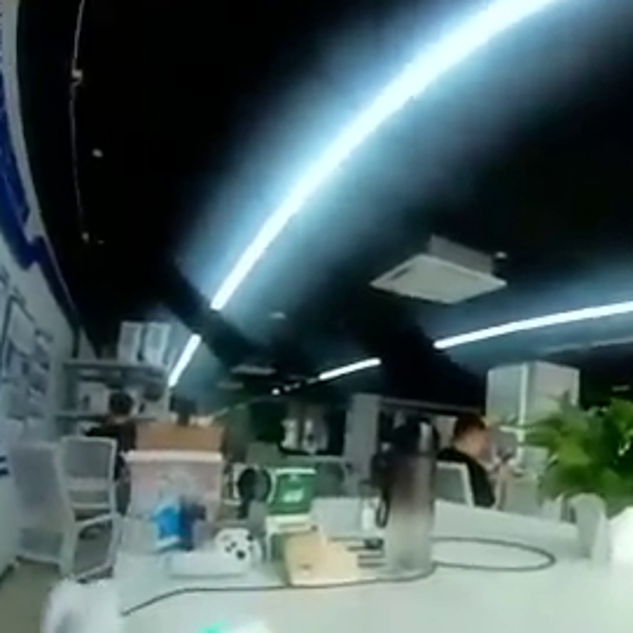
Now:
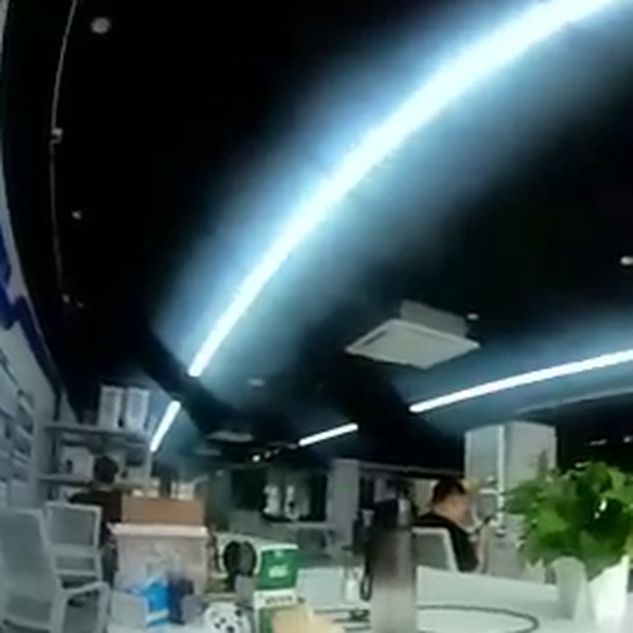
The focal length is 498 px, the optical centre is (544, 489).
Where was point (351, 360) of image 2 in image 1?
[376, 295]
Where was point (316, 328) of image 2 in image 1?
[341, 262]
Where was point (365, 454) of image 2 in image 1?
[386, 389]
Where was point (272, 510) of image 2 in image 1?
[289, 443]
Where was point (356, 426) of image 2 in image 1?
[378, 361]
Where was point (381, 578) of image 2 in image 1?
[398, 504]
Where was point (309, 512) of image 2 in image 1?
[327, 446]
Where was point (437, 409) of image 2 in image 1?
[461, 346]
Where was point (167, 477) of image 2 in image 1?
[185, 411]
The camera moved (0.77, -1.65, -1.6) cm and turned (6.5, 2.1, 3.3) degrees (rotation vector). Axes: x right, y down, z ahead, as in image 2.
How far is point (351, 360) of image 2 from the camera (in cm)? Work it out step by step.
In image 1: (376, 295)
Lens distortion: too large to triangulate
Depth by eye ≈ 430.6 cm
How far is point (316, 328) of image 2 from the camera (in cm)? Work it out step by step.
In image 1: (341, 262)
Lens distortion: too large to triangulate
Depth by eye ≈ 373.6 cm
